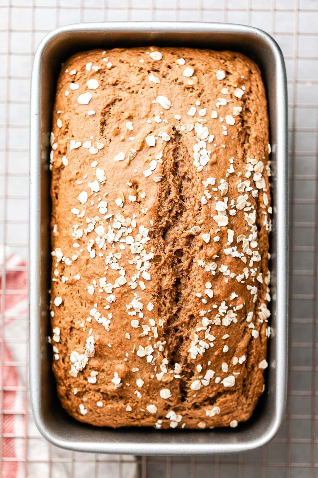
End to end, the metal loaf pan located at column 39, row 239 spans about 237 mm.
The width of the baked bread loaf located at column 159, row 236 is 117 mm.
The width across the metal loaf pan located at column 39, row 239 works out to 139 mm.
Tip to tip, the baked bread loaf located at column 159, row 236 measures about 204 mm.
